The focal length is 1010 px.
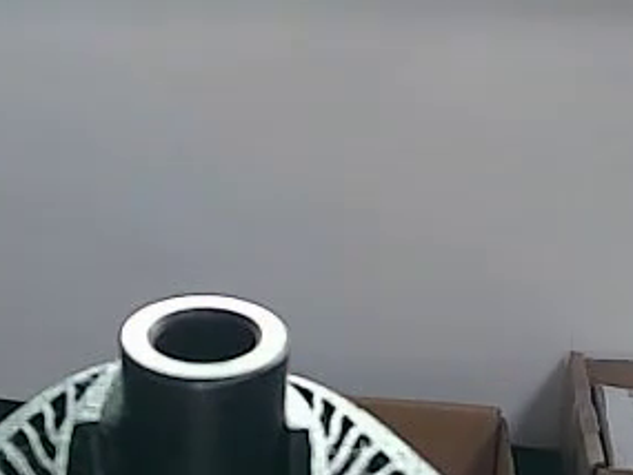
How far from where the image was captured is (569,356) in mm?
486

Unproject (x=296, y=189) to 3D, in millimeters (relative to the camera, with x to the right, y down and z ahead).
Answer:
(-9, -23, 477)

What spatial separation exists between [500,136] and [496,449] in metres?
0.137

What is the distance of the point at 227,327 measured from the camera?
0.432 ft

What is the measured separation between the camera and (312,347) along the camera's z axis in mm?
499

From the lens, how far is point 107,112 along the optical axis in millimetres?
476

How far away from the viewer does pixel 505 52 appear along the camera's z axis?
1.468 ft

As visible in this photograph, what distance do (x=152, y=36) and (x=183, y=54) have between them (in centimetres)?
1.7

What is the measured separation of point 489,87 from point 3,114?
231 mm

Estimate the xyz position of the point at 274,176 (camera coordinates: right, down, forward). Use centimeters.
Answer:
(-2.0, -2.9, 47.6)

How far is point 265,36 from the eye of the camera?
1.498ft

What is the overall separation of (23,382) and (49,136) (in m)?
0.136

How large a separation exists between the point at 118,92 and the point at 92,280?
0.323ft

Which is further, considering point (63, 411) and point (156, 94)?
point (156, 94)

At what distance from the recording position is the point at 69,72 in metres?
0.472

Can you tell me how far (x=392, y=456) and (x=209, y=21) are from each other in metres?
0.370

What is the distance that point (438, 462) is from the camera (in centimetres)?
44.9

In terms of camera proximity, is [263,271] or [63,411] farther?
[263,271]

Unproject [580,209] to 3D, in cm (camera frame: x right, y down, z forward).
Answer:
(11.8, -1.3, 46.5)

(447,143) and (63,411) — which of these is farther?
(447,143)

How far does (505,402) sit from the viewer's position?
496mm
